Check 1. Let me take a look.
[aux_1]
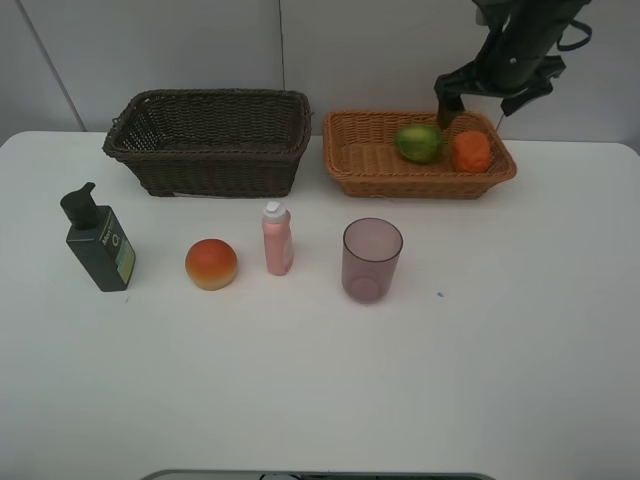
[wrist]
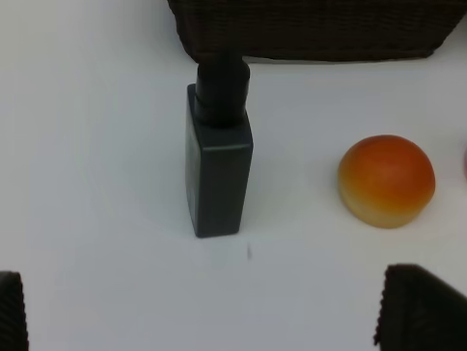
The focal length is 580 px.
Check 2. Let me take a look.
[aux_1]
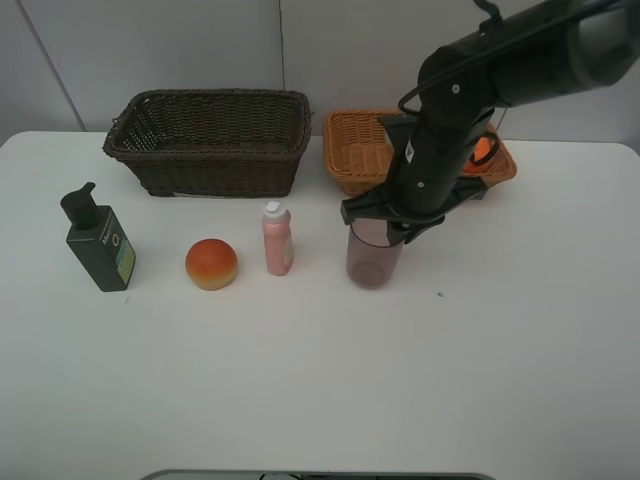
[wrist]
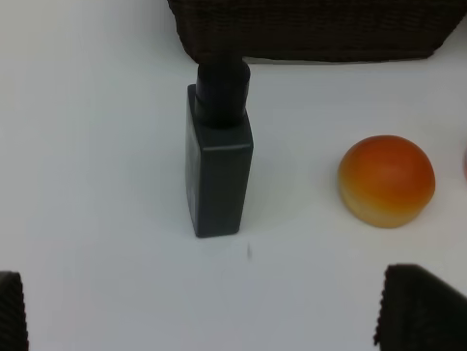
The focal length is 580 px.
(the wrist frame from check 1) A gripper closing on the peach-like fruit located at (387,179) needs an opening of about 7 cm.
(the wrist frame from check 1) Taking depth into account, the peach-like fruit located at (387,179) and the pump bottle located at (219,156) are 14 cm apart.
